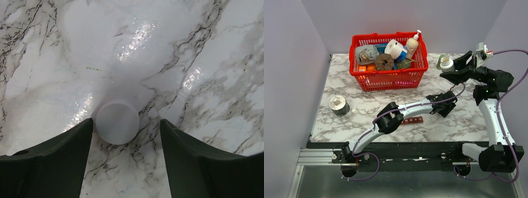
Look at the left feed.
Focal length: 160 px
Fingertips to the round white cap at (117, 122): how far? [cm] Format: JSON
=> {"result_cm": 0.8}
